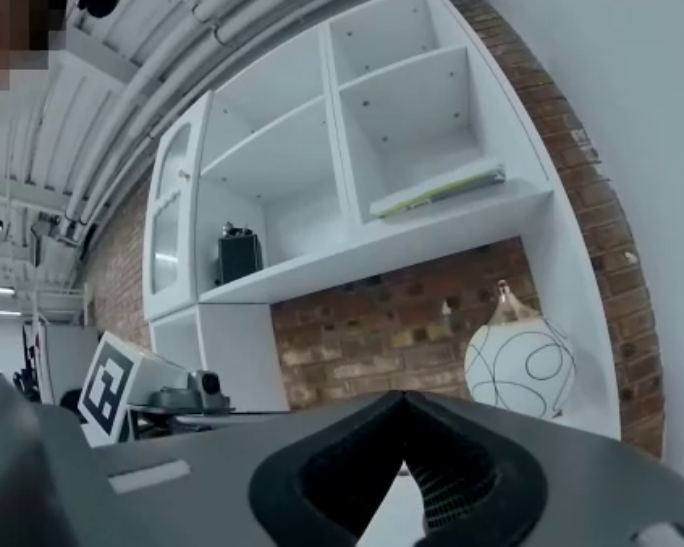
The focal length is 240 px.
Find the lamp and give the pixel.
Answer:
(521, 366)

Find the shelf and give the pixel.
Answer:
(374, 251)

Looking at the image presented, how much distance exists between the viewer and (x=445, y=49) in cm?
32.5

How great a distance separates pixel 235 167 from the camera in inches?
23.87

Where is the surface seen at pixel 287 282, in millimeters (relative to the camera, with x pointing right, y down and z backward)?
(-113, 18, -514)

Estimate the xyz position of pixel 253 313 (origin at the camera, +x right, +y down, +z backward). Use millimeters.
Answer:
(-245, 107, -681)

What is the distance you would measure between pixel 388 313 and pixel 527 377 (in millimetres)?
465

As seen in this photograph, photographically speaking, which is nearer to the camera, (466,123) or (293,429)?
(293,429)

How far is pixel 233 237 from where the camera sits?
0.572 metres

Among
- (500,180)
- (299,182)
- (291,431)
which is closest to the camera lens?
(291,431)

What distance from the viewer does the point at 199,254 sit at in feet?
1.889

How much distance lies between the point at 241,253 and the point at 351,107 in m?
0.397

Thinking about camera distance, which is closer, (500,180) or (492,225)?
(500,180)

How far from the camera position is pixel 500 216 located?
312 millimetres

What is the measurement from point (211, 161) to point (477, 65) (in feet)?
2.282

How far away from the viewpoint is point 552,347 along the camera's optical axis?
182 millimetres

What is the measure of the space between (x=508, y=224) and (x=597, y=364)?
0.269 meters

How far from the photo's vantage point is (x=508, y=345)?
0.203 meters

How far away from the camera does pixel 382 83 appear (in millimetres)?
406
